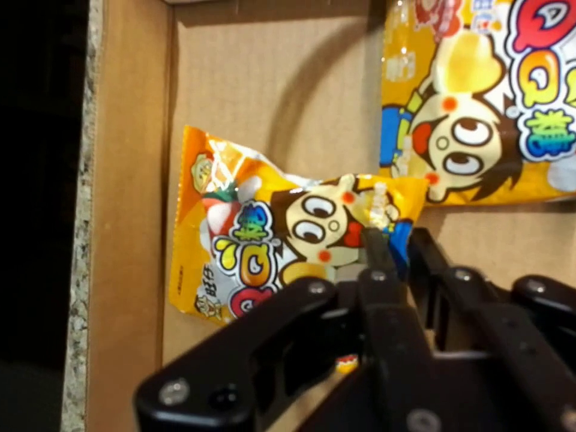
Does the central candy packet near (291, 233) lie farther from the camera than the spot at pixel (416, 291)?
yes
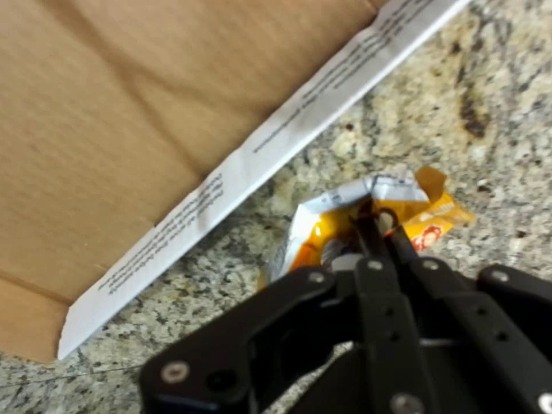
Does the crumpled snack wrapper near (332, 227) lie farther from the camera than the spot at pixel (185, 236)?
no
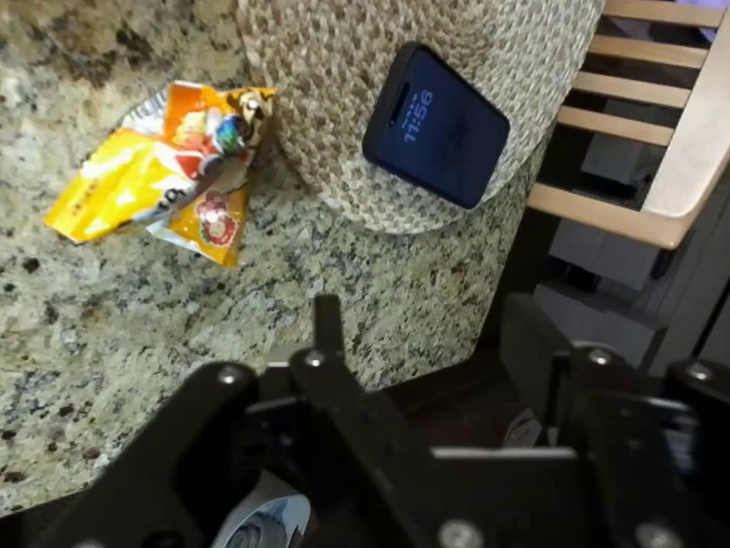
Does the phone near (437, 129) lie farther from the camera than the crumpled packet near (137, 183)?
yes
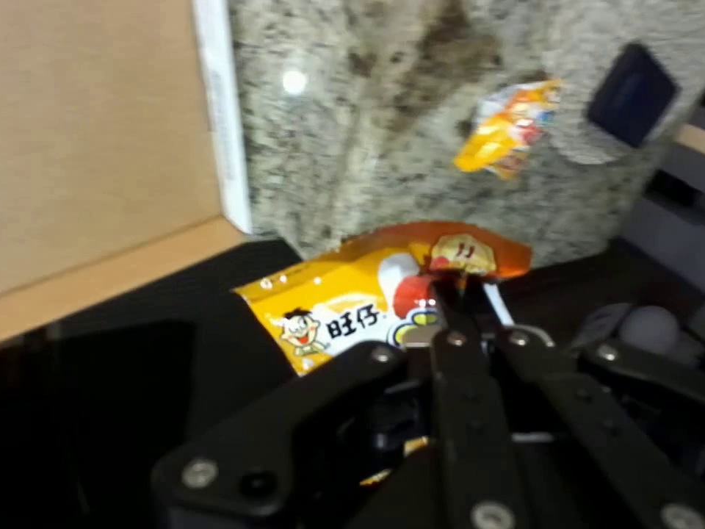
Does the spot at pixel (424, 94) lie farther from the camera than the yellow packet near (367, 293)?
yes
